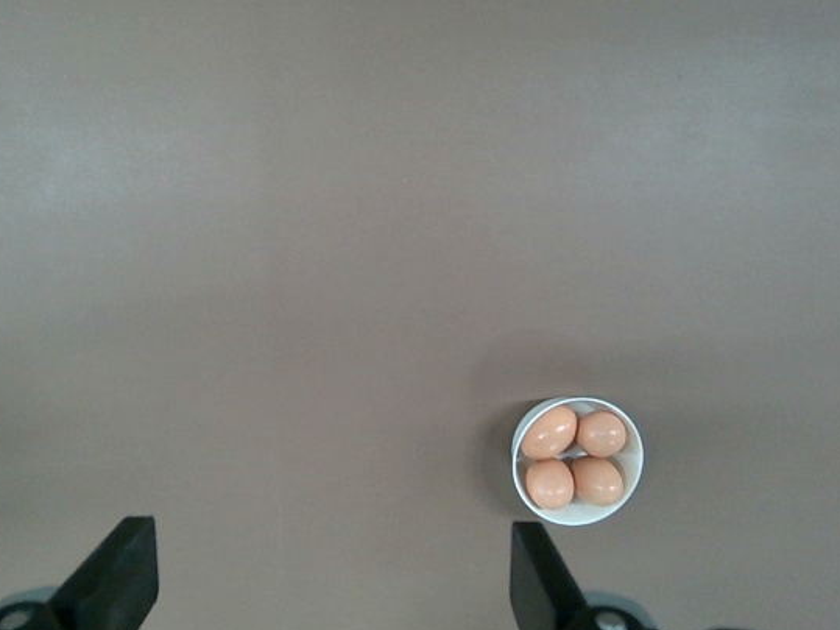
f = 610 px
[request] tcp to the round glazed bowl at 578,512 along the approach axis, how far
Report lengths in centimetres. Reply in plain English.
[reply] The remaining forward travel before the fingers are even with the round glazed bowl at 578,512 is 36.1 centimetres.
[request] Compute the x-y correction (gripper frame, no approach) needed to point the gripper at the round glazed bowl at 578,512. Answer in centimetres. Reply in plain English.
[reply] To center the round glazed bowl at 578,512 on the tool axis, the gripper moves 19.4 centimetres right and 16.2 centimetres down.
